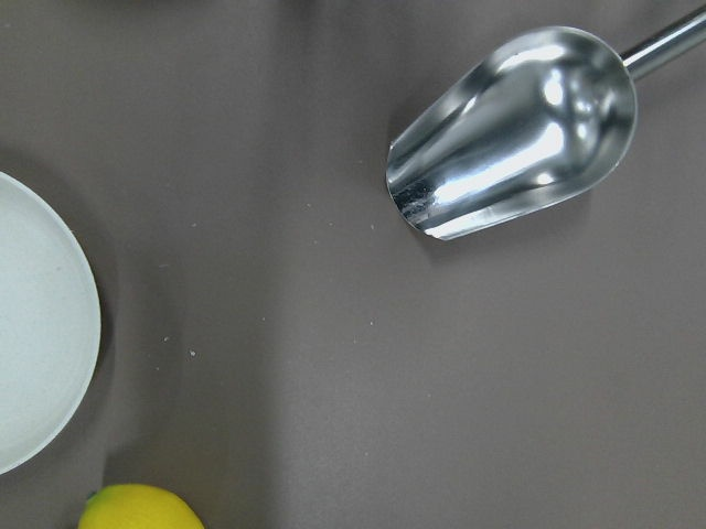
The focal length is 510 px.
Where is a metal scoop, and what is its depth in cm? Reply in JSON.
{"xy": [514, 132], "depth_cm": 31.0}
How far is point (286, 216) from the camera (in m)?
0.332
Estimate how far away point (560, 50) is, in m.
0.299
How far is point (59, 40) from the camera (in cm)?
32.3
